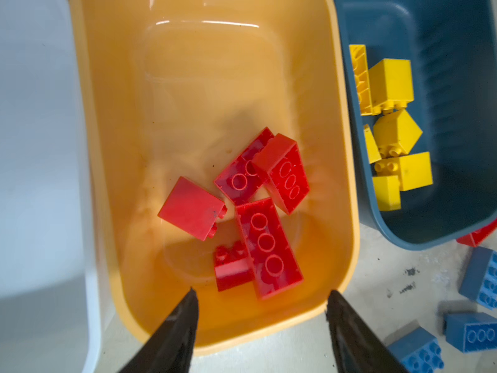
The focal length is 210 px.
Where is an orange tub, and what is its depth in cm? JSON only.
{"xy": [194, 73], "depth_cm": 18.4}
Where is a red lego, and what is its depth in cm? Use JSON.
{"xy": [192, 209], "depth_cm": 15.5}
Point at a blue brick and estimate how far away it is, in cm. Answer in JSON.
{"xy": [473, 330], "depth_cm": 25.1}
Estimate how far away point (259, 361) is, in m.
0.207
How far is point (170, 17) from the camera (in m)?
0.172
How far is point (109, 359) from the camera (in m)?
0.174
